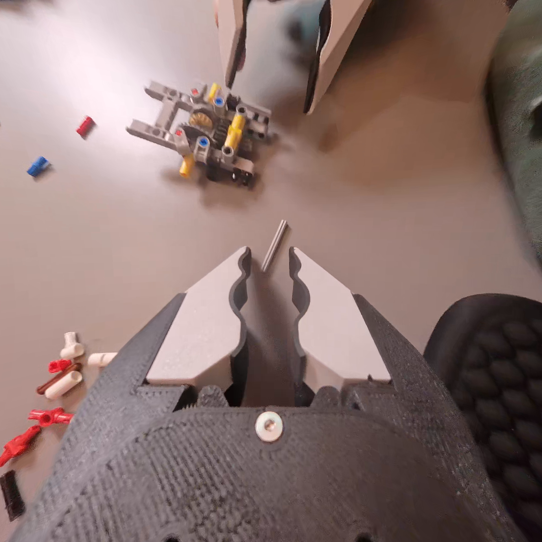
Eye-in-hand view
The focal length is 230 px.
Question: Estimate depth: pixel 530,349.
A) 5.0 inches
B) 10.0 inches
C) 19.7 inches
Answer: A) 5.0 inches

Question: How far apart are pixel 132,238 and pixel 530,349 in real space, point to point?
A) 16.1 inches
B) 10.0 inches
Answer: B) 10.0 inches

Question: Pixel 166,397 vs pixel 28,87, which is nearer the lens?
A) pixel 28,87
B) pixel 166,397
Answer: B) pixel 166,397

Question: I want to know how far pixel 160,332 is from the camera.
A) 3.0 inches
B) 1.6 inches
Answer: A) 3.0 inches

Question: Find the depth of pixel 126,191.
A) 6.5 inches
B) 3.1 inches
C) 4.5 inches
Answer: A) 6.5 inches

